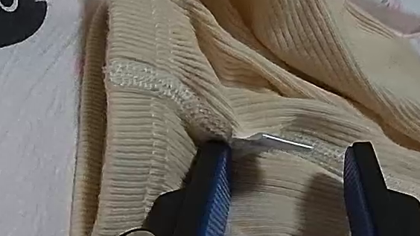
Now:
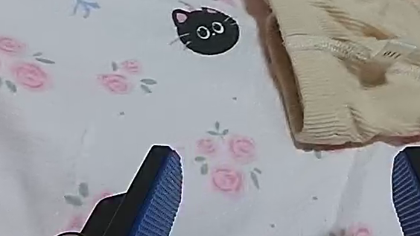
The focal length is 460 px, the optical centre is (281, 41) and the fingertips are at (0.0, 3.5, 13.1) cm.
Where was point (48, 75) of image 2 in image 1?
out of view
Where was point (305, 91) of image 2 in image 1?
[110, 173]
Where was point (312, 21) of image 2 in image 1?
[163, 40]
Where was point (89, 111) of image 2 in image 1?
out of view
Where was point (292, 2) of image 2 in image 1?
out of view
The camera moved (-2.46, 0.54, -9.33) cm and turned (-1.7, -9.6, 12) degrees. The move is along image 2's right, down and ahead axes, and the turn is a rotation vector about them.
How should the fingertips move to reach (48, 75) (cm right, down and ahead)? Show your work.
Match in image 1: out of view, so can't triangulate
Depth ≈ 14.7 cm
Right of the camera ≈ -8.2 cm
Down from the camera ≈ 1.2 cm
From the fingertips = (right, down, depth) - fingertips = (-8.2, 1.2, 14.7) - (0.0, 3.5, 13.1) = (-8.2, -2.3, 1.6) cm
Between the fingers? no
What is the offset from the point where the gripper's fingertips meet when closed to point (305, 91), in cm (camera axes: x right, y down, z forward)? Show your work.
Match in image 1: (110, 173)
Lens distortion: noticeable, but triangulation still works here
Without the rotation = (110, 173) rotated by (1.7, 9.6, -12) degrees = (222, 177)
Parallax in y = 177 - 91 = 86 px
Pixels from centre = 177 - 41 = 136 px
Depth = (focal length · move down - pixels from centre · move ahead) / parallax = (460 · 0.54 - 136 · (-9.33)) / 86 = (248.4 - (-1268.88)) / 86 = 1517.28 / 86 = 17.6 cm
Right of the camera = (x - centre x) · depth / focal length = (305 - 281) · 17.6 / 460 = 0.9 cm
Down from the camera = (y - centre y) · depth / focal length = (91 - 41) · 17.6 / 460 = 1.9 cm
From the fingertips = (right, down, depth) - fingertips = (0.9, 1.9, 17.6) - (0.0, 3.5, 13.1) = (0.9, -1.6, 4.5) cm
Between the fingers? no
